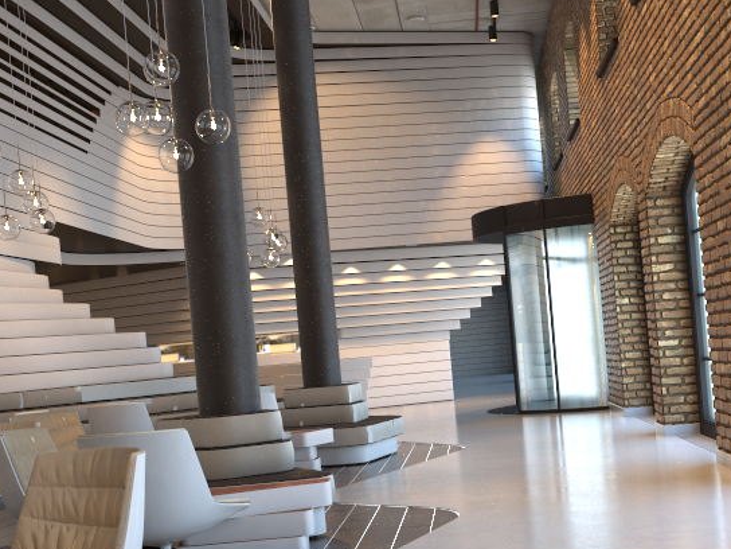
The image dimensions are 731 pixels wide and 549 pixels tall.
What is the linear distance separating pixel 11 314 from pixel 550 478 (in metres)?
6.18

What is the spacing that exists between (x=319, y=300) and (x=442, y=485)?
3.34 m

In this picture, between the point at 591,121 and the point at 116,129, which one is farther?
the point at 116,129

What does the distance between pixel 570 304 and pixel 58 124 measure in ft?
22.4

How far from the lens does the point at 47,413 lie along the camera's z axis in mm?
8907

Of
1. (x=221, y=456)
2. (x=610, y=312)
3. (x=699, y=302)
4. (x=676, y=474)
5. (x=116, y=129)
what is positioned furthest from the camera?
(x=116, y=129)

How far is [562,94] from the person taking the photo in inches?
719

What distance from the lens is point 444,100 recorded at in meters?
19.9

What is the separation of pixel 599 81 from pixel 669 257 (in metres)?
3.44

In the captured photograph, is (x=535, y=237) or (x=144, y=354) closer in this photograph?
(x=144, y=354)

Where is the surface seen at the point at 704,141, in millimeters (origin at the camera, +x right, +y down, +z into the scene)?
(2303, -893, 8076)

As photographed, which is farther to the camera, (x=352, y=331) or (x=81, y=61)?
(x=352, y=331)

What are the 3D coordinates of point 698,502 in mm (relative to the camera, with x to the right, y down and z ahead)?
(1873, 1281, 6556)

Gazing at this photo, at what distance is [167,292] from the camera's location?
67.5ft

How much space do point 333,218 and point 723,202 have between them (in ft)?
40.0

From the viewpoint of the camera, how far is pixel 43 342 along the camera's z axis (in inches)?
474

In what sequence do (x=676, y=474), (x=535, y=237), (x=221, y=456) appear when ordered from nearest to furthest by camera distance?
(x=221, y=456) < (x=676, y=474) < (x=535, y=237)

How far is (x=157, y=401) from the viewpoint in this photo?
12.2 m

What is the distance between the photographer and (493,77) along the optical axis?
65.8 ft

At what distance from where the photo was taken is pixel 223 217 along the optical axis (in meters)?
7.02

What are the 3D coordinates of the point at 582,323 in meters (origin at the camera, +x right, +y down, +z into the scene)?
(2.79, 0.63, 15.15)

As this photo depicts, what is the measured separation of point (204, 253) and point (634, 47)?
5.45 m

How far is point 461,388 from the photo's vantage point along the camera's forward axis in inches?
1046
